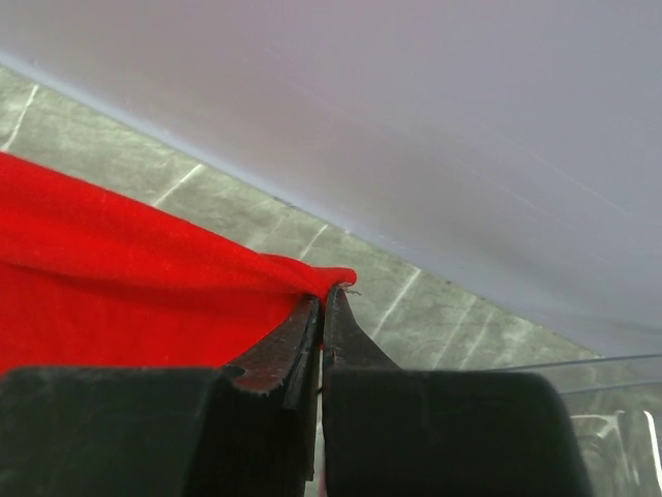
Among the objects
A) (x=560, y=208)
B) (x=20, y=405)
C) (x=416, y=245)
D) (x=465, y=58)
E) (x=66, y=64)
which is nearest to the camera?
(x=20, y=405)

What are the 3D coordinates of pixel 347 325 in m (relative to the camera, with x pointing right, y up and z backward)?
(0.002, -0.020, -0.104)

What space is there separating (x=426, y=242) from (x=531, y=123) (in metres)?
0.119

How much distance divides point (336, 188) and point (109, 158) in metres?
0.124

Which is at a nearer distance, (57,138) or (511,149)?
(511,149)

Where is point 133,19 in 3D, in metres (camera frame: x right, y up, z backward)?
(-0.081, 0.089, -0.158)

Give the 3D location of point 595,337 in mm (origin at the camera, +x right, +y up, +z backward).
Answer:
(182, -64, -287)

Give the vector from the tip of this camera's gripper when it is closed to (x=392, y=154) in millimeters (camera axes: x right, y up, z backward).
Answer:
(29, 60, -34)

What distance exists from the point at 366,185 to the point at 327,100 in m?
0.059

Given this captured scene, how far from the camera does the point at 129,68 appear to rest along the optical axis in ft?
0.620

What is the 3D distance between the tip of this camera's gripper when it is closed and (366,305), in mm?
105

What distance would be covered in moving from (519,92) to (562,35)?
23 millimetres

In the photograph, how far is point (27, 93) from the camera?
212mm

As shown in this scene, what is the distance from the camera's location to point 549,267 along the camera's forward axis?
0.228 meters

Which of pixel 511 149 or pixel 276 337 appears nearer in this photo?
pixel 276 337

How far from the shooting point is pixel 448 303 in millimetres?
271

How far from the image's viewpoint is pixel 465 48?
0.402ft

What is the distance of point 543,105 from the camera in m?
0.132

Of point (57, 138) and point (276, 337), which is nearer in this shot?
point (276, 337)

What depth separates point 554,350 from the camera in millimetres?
293

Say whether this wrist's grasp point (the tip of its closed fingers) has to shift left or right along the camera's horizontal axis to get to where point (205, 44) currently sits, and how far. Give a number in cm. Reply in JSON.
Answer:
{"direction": "left", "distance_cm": 4.7}

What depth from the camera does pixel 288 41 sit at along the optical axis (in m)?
0.144

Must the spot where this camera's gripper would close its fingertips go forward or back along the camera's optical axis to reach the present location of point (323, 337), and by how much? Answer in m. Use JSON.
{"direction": "back", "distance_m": 0.050}

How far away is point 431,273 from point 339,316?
6.69 inches

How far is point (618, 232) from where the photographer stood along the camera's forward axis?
0.180 metres

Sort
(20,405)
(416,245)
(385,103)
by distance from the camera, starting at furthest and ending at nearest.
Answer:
(416,245) → (385,103) → (20,405)
